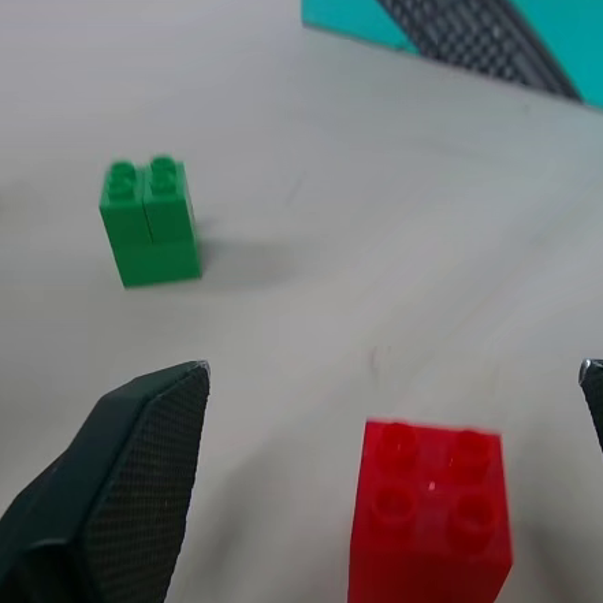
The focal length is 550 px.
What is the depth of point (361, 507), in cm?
9.3
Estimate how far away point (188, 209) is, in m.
0.20
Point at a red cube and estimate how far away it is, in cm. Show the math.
Position in the image: (430, 524)
Edges: (354, 517), (510, 537)
Span in the image = sqrt((510 - 354)**2 + (537 - 517)**2) = 157 px
Physical span ~ 2.8 cm
Depth = focal length * physical span / span in the image = 550 * 2.8 / 157 = 9.8 cm
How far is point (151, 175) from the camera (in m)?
0.20
